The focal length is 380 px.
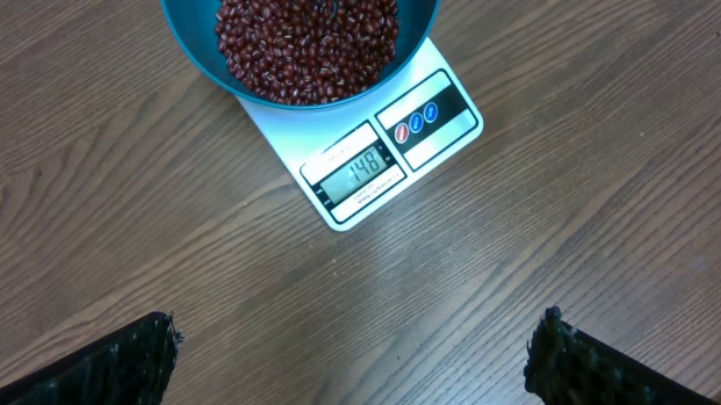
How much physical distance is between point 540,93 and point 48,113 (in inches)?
16.57

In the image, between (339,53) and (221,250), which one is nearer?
(339,53)

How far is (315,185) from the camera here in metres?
0.298

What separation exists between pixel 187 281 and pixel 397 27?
10.29 inches

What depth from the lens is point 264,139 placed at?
318mm

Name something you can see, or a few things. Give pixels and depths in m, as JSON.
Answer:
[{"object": "scale", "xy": [438, 108], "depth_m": 0.304}]

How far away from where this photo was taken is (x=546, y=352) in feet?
0.308

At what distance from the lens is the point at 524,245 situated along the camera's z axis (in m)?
0.320

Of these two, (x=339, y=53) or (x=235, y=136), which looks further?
(x=235, y=136)

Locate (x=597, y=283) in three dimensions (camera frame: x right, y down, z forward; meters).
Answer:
(0.202, 0.070, 0.320)

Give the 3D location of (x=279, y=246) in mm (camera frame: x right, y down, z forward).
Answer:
(-68, 37, 315)

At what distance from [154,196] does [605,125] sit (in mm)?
390

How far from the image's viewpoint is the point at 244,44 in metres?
0.262

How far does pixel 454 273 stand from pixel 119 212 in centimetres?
28.6

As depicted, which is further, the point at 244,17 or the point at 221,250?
the point at 221,250

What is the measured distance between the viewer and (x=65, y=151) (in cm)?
31.5

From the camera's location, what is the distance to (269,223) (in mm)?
316

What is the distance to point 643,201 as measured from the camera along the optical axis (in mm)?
324
